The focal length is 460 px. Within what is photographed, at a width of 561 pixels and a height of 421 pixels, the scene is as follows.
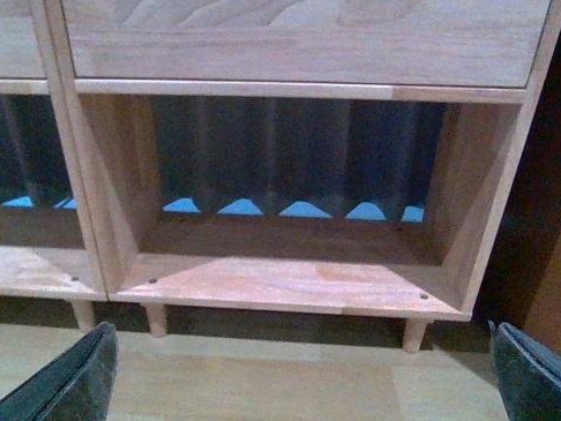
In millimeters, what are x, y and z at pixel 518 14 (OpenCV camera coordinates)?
(254, -209, 510)

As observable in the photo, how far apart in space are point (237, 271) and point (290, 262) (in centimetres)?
9.9

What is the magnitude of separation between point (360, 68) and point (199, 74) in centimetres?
18.7

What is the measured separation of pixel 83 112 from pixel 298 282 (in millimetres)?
436

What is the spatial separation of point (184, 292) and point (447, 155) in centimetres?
50.6

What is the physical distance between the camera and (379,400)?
721 mm

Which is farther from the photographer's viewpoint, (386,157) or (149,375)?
(386,157)

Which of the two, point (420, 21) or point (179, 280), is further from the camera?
point (179, 280)

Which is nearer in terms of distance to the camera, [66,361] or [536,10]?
[66,361]

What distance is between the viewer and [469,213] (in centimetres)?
71.0

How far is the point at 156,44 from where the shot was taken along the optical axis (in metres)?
0.535

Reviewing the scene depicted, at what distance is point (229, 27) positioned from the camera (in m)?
0.522

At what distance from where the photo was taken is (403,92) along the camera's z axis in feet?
1.796

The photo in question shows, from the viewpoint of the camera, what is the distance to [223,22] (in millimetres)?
520

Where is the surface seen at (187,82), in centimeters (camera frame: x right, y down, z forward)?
(-11.1, -15.2, 55.0)

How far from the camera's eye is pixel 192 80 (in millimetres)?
550

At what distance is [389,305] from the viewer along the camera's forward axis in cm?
74.9

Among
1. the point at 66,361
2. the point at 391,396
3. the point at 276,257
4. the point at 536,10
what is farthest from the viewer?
the point at 276,257

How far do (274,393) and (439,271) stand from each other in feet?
1.174

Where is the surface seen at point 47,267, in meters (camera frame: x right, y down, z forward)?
(-0.409, 0.099, 0.785)

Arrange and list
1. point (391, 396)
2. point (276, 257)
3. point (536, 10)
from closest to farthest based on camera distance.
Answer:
point (536, 10), point (391, 396), point (276, 257)

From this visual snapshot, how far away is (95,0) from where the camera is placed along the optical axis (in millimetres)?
520

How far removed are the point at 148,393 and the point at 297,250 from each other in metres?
0.366
